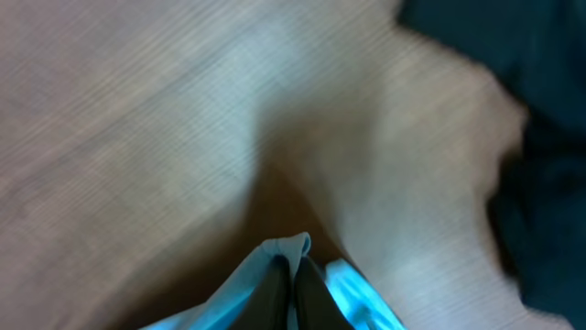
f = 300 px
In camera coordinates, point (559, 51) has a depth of 16.6 centimeters.
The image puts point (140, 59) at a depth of 19.2 centimeters.
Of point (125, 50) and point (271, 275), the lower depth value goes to point (271, 275).
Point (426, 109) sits 19.5 centimeters from the camera.
